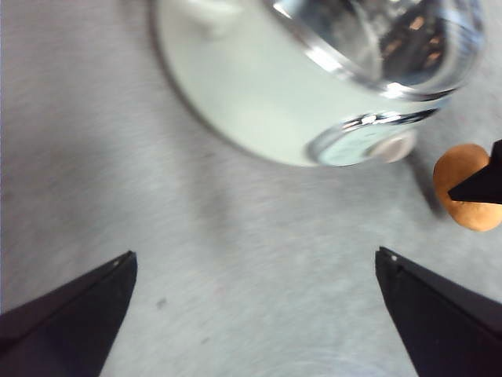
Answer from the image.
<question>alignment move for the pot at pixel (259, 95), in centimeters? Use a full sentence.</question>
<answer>In the wrist camera view, aligning the jaws with the pot takes a move of 0cm to the right and 5cm up.</answer>
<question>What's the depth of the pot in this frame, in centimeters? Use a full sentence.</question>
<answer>The depth of the pot is 23cm.</answer>
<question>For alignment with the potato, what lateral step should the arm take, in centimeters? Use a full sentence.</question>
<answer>With respect to the gripper tips, the lateral displacement of the potato is 20cm to the right.</answer>
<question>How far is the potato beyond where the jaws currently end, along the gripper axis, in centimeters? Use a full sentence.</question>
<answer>Along the gripper's pointing direction, the potato lies ahead of the fingertips by 23cm.</answer>
